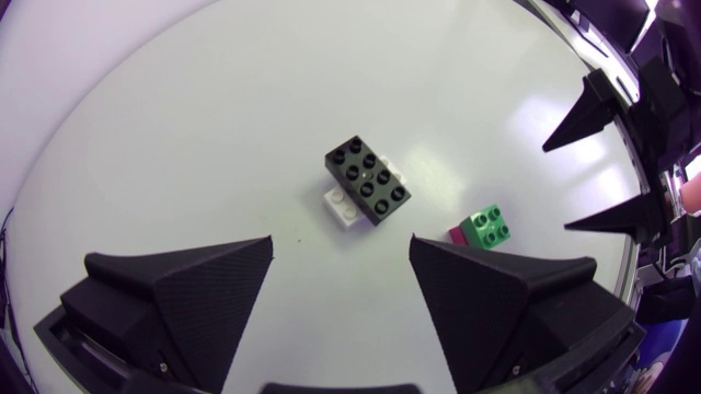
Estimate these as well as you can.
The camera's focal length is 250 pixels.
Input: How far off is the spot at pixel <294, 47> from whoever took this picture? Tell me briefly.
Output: The z-distance from the camera to the spot at pixel <294, 47> is 11.3 inches.
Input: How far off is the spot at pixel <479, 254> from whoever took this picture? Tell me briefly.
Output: The z-distance from the camera to the spot at pixel <479, 254> is 2.7 inches.
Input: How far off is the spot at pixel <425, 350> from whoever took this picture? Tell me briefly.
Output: The z-distance from the camera to the spot at pixel <425, 350> is 6.4 inches.
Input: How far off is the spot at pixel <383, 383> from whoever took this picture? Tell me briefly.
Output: The z-distance from the camera to the spot at pixel <383, 383> is 5.9 inches.
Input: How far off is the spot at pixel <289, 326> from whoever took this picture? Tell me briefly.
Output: The z-distance from the camera to the spot at pixel <289, 326> is 6.6 inches.
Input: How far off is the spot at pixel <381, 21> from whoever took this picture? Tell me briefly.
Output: The z-distance from the camera to the spot at pixel <381, 21> is 12.8 inches.
